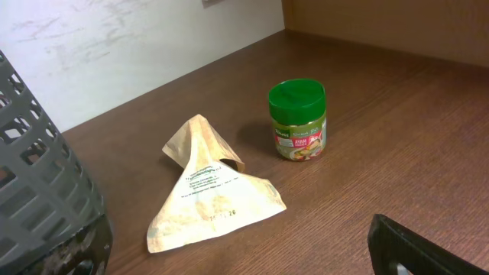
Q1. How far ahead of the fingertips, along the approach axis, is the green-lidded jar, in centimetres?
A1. 18.9 centimetres.

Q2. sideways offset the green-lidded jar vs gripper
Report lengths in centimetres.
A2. Right by 6.0 centimetres.

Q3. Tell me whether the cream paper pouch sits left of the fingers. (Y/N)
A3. Y.

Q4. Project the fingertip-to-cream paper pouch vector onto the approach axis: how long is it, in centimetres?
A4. 13.2 centimetres.

